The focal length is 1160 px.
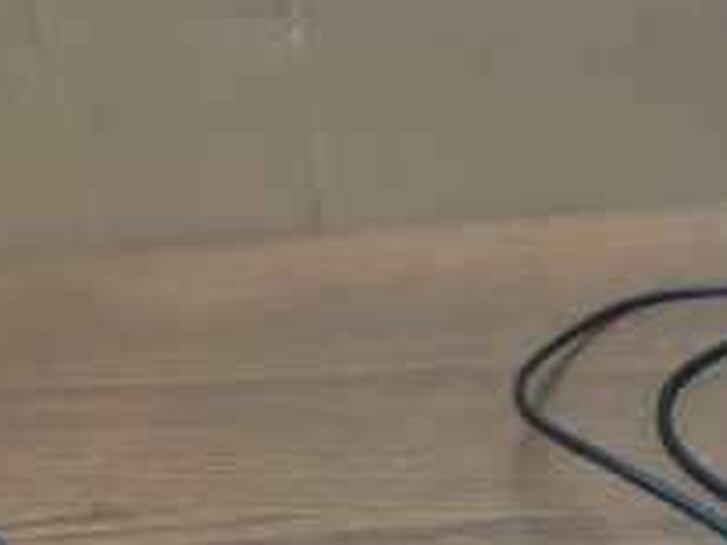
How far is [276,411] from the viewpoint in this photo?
49.0 cm

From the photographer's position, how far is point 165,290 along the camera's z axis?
0.617 m

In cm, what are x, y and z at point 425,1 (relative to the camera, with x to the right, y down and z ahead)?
(3.0, -13.7, 59.7)

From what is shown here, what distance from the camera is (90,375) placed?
0.540 meters

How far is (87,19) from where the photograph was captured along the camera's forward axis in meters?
0.632

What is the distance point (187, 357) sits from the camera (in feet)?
1.788

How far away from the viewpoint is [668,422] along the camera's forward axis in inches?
17.38

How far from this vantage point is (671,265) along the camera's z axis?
0.558 meters

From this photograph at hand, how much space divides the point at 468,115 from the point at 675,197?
113mm

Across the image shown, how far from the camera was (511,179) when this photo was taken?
2.066 ft

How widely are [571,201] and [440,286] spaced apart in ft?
0.333

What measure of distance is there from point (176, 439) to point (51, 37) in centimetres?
27.7

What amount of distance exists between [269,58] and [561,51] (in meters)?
0.151

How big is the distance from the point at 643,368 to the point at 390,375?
0.102m

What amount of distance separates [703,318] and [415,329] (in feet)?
0.398

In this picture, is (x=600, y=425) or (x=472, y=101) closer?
(x=600, y=425)

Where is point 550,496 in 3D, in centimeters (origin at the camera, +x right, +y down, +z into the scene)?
(6.3, 7.8, 41.4)

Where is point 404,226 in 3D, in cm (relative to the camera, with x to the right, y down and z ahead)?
(2.0, -2.5, 64.3)

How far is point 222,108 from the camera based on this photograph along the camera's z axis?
0.640 metres
